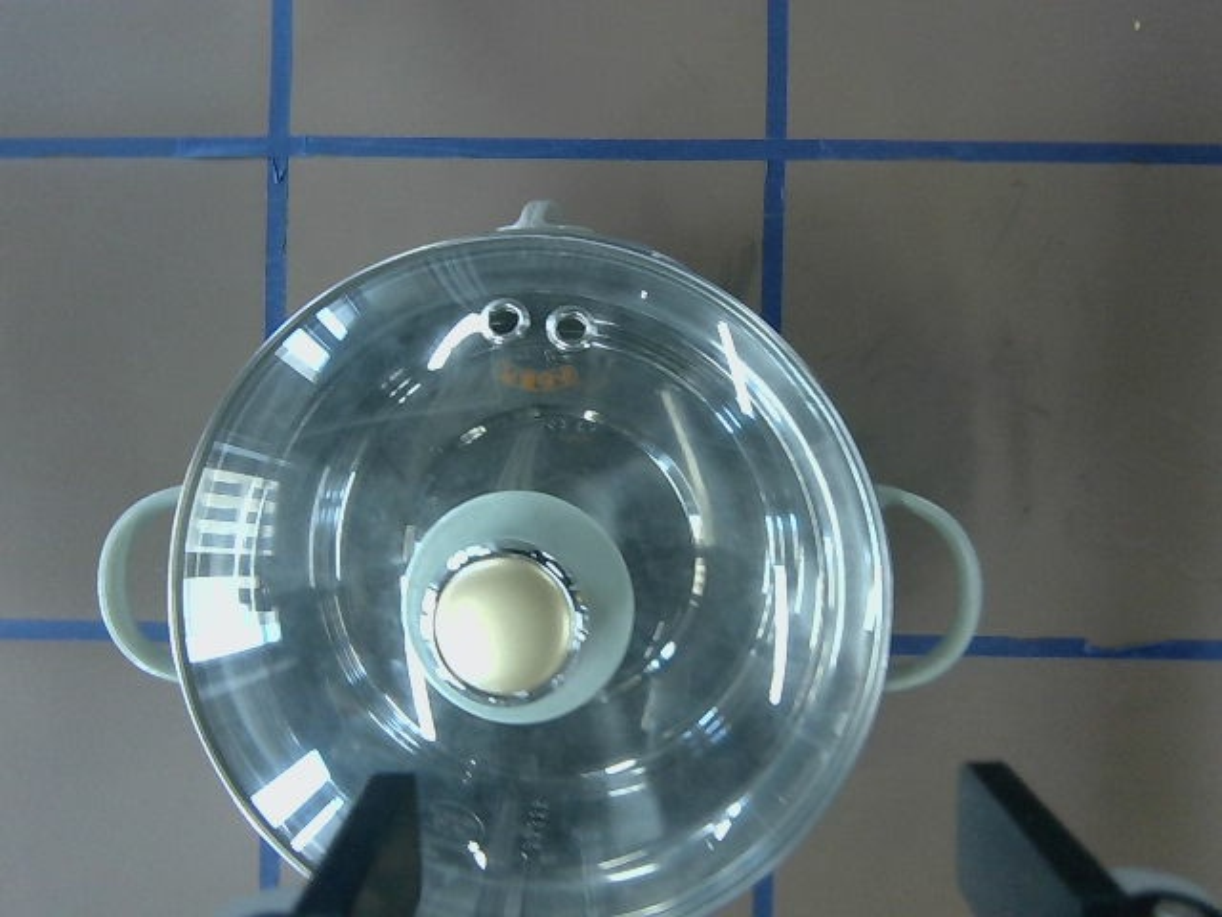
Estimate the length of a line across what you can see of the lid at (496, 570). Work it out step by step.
Real size ~ 23.9 cm
Edges: (174, 574), (886, 566)
Size in pixels = sqrt((886 - 174)**2 + (574 - 566)**2) = 712 px
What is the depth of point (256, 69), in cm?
43.1
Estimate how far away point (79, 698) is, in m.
0.44
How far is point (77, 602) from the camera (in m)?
0.44
